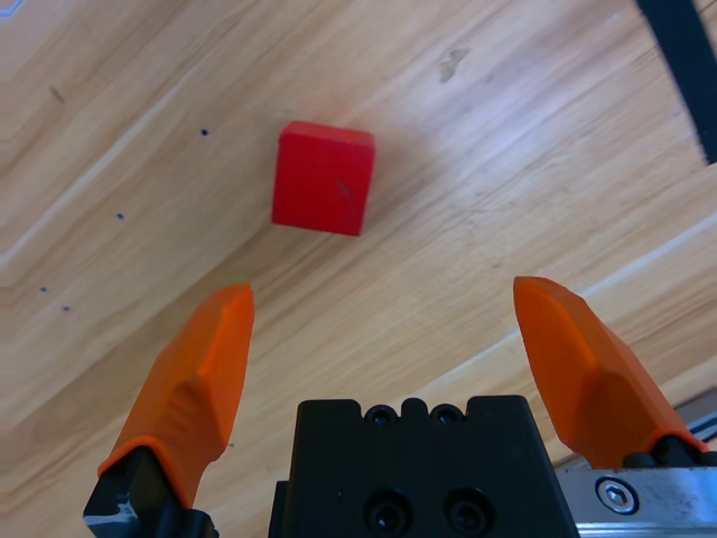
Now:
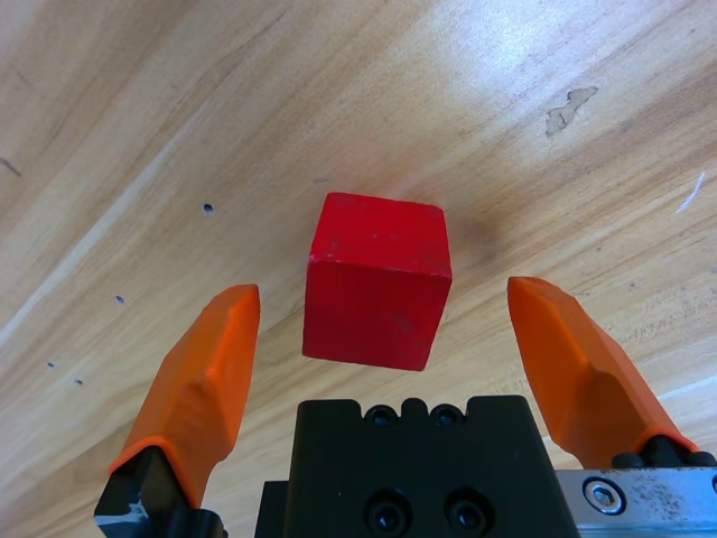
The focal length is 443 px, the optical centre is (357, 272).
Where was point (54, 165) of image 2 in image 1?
[91, 93]
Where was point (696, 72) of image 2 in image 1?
[525, 42]
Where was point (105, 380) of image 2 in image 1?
[91, 305]
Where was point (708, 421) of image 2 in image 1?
hidden
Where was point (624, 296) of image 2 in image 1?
[509, 213]
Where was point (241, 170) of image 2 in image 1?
[232, 102]
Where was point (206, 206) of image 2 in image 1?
[203, 131]
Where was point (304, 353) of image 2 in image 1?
[272, 221]
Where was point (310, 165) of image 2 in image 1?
[282, 99]
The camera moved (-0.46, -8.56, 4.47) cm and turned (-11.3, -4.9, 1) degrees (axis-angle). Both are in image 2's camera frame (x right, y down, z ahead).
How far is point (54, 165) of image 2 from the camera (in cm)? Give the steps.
In image 1: (91, 93)
Lens distortion: small
Without the rotation = (91, 93) rotated by (11.3, 4.9, -1) degrees = (112, -2)
Shift in y = -2 - 165 = -167 px
Pixels from centre = -2 - 272 = -274 px
Depth = (focal length * move down - pixels from centre * move ahead) / shift = (443 * (-8.56) - (-274) * 4.47) / (-167) = (-3792.08 - (-1224.78)) / (-167) = -2567.3 / (-167) = 15.4 cm
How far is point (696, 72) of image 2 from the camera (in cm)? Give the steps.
In image 1: (525, 42)
Lens distortion: small
Without the rotation = (525, 42) rotated by (11.3, 4.9, -1) degrees = (592, -101)
Shift in y = -101 - 72 = -173 px
Pixels from centre = -101 - 272 = -373 px
Depth = (focal length * move down - pixels from centre * move ahead) / shift = (443 * (-8.56) - (-373) * 4.47) / (-173) = (-3792.08 - (-1667.31)) / (-173) = -2124.77 / (-173) = 12.3 cm
